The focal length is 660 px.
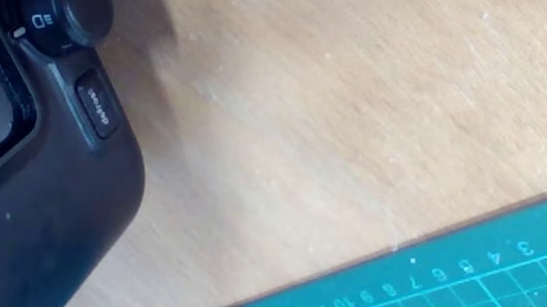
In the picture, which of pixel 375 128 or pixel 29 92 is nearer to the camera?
pixel 29 92

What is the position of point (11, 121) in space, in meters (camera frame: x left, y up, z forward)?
(0.099, 0.012, 0.240)

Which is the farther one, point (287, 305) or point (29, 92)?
point (287, 305)

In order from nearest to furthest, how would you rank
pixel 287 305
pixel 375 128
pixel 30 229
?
pixel 30 229, pixel 375 128, pixel 287 305

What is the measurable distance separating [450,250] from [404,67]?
99 mm

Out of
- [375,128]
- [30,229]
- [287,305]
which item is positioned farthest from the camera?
[287,305]

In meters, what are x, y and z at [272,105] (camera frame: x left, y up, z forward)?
(0.000, 0.024, 0.325)

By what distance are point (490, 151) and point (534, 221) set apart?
39mm

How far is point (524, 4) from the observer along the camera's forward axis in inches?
10.38

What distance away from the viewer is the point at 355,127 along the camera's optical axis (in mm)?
316

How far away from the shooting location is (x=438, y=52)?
0.932ft

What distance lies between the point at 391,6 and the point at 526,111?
71 millimetres

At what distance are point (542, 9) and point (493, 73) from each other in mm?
31

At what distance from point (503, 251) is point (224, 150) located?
14.3 cm

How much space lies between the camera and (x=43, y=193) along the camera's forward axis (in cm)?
25.2

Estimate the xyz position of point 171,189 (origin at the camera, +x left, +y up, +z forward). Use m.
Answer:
(0.059, -0.021, 0.378)

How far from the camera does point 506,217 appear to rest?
0.32 metres

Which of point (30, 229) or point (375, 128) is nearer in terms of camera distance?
point (30, 229)

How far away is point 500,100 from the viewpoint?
0.941 feet

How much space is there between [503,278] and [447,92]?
10.1cm

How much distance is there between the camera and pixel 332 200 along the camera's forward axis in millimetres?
344

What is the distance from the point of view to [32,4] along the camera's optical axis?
0.24 meters

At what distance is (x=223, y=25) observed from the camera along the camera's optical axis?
1.021ft
